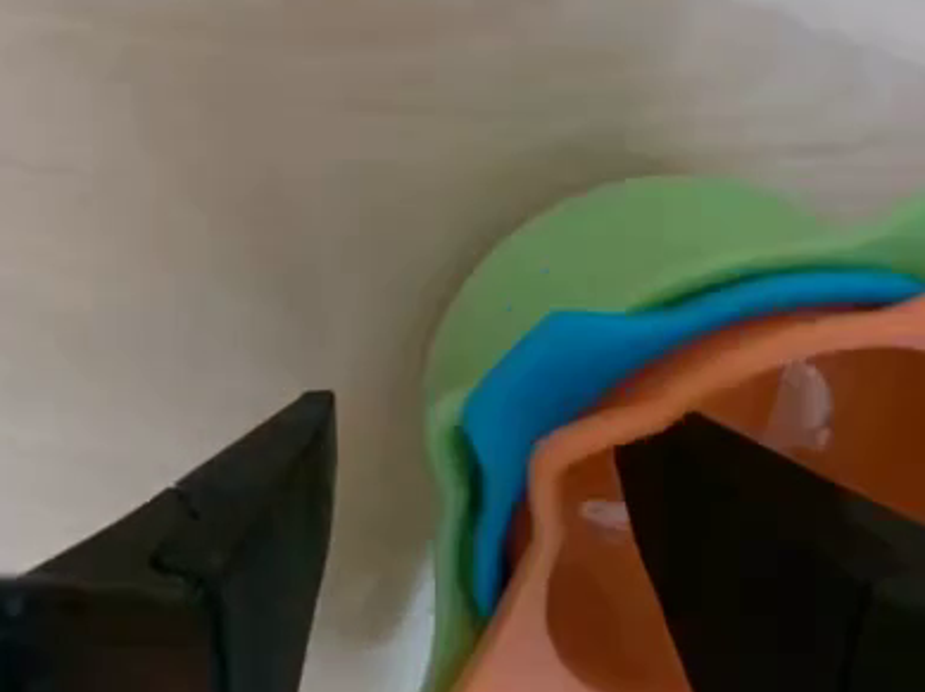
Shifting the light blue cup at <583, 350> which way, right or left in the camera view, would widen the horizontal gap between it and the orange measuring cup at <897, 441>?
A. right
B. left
B.
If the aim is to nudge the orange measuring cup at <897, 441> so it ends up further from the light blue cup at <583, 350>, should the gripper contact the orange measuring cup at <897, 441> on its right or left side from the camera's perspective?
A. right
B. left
B.
